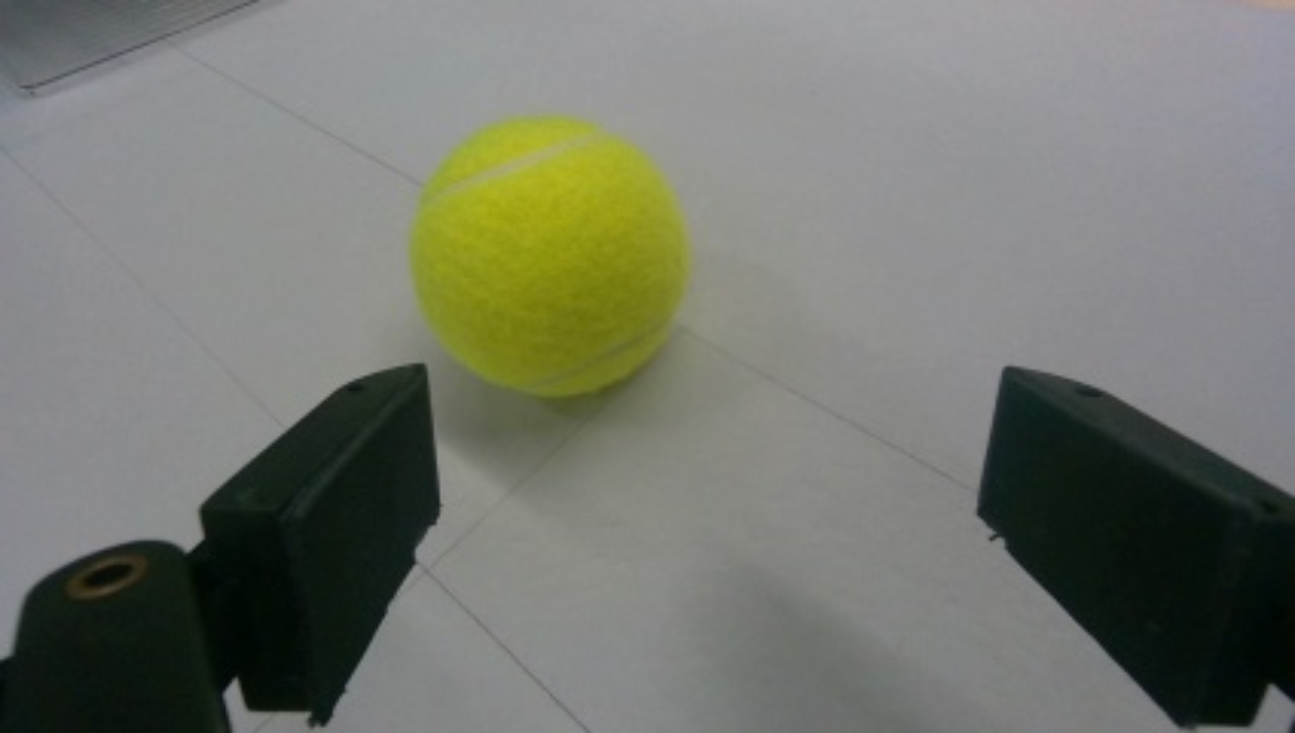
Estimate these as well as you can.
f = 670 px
Width of the fuzzy yellow-green tennis ball greater than 11 centimetres? Yes or no?
Answer: No.
Find the distance between the fuzzy yellow-green tennis ball and the camera. A rough figure will do. Don't use digits.
Answer: Thirteen centimetres.
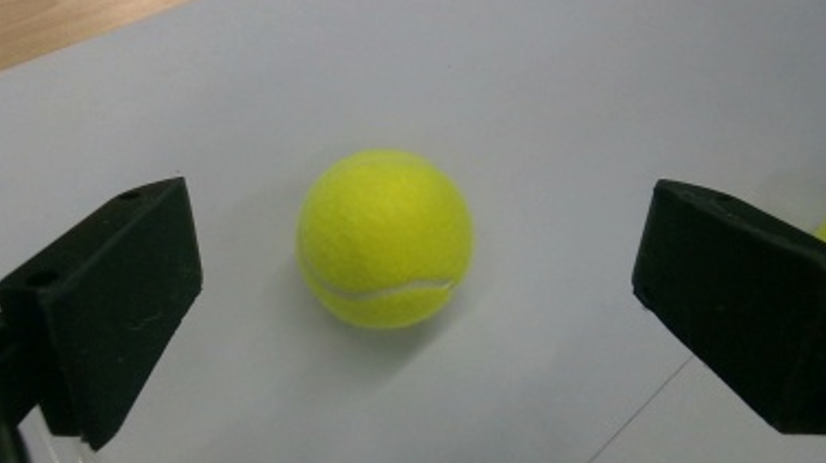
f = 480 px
Find the distance between the fuzzy yellow-green tennis ball near 385,234 and the camera. A rough figure will do. Don't use digits.
Answer: Fifteen centimetres.
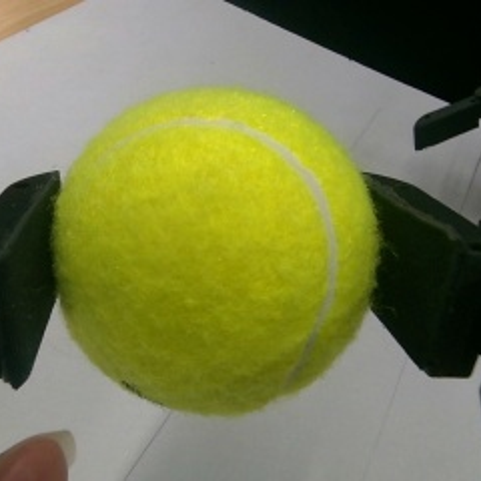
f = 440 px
Find the distance between the tennis ball and the camera. A rough figure will do. Don't use digits.
Answer: Seven centimetres.
